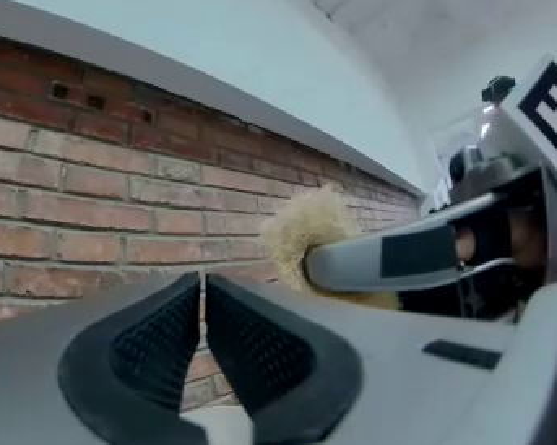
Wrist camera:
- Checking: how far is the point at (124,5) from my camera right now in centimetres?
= 28.2
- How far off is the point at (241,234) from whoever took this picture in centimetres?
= 62.7
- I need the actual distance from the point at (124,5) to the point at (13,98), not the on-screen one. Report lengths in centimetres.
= 28.7
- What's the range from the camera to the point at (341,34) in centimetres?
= 181.7
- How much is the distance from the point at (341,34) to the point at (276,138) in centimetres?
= 174.8
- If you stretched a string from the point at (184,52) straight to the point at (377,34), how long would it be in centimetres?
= 302.3
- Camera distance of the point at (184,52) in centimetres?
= 38.8
